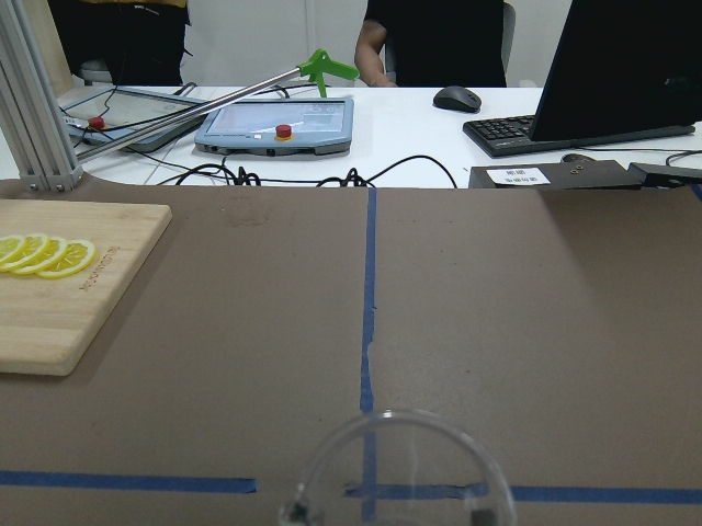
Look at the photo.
Q1. how far away is the point at (672, 50) from the camera in this shot
Give it in centimetres.
A1. 62.8

Q2. Is it the point at (329, 352) or the point at (181, 138) that's farther from the camera?
A2. point at (181, 138)

Q3. Depth to the point at (584, 181), please. Give it in centimetres.
A3. 72.5

Q4. Guess how far the point at (661, 213) is from the lens. Give it in centimetres.
A4. 59.3

Q5. Estimate the camera's range to the point at (276, 361). Give it in centimetres.
A5. 41.6

Q6. How far into the scene is the point at (106, 403), counting from the camera? Give it in centimetres.
A6. 38.3

